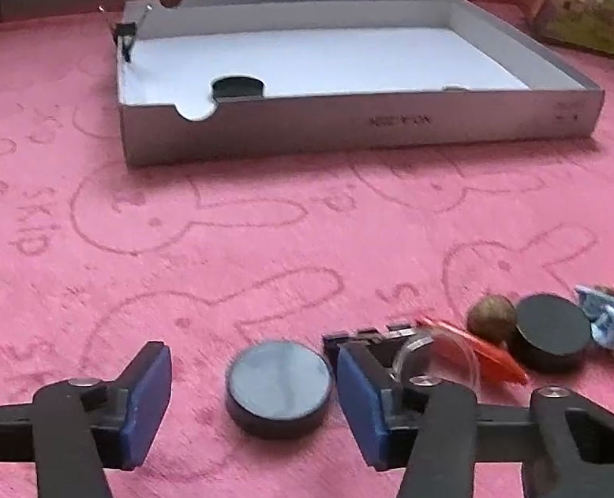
<question>The surface at (76, 1) and the surface at (474, 364): distance? A rough figure will do. Say it as you would aloud.</question>
<answer>Five hundred thirty-nine millimetres</answer>
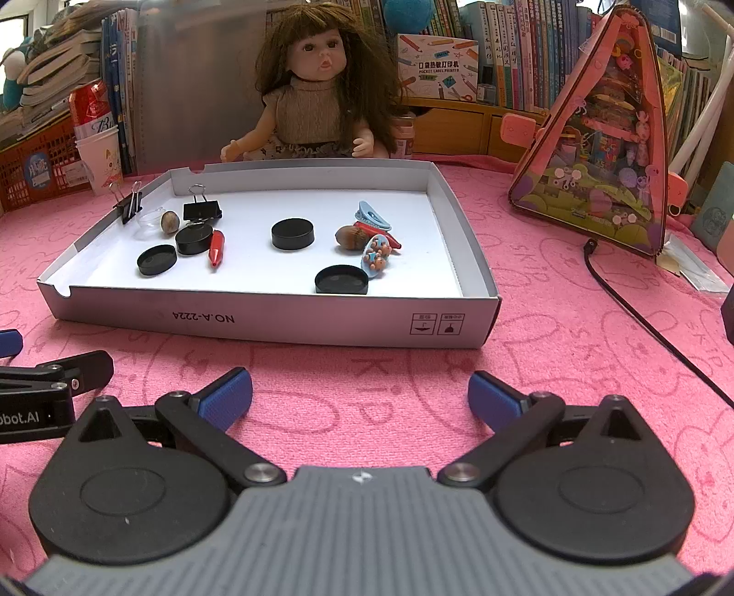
<question>The surface at (453, 124) and the surface at (437, 97): distance? A rough figure will do. Say it as you would aloud.</question>
<answer>Forty-six millimetres</answer>
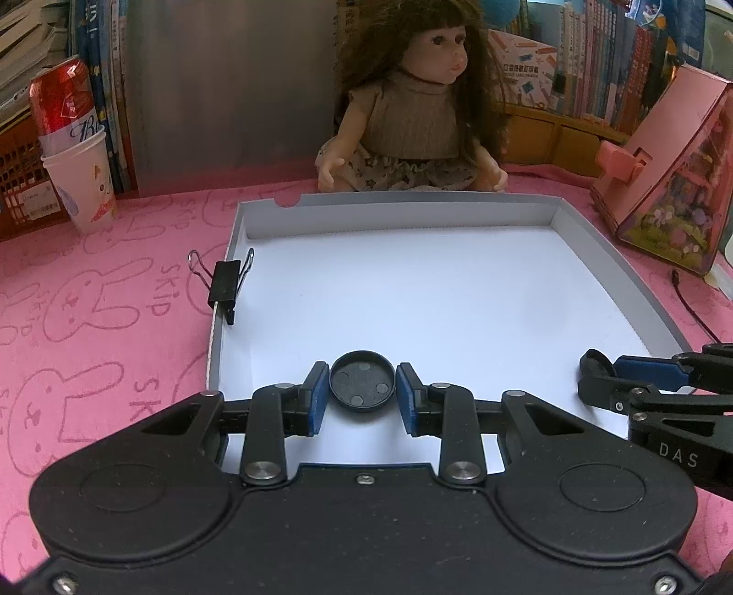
<question>The surface at (433, 31) and the surface at (391, 162): distance? A rough figure will do. Say it as you would aloud.</question>
<answer>One hundred thirty-eight millimetres</answer>
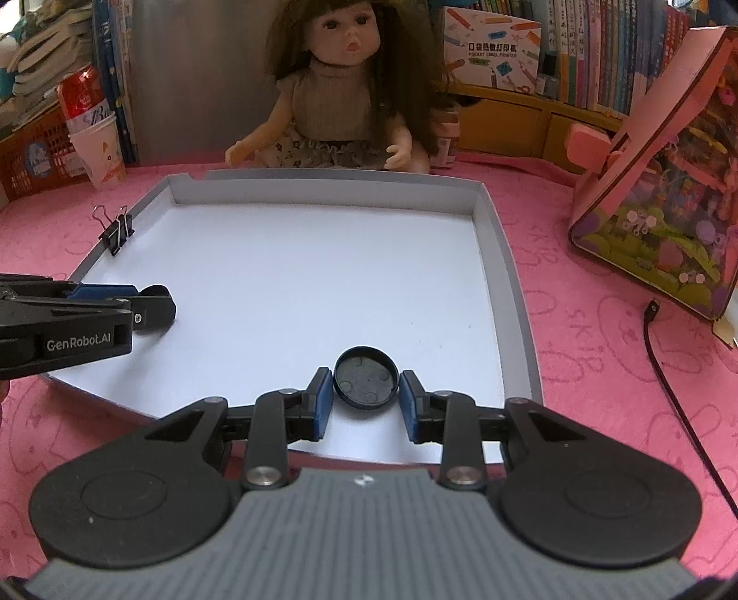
<question>The surface at (503, 122) and the surface at (312, 250): distance? A rough figure will do. Say it as you would aloud.</question>
<answer>Two hundred eighty-six millimetres</answer>
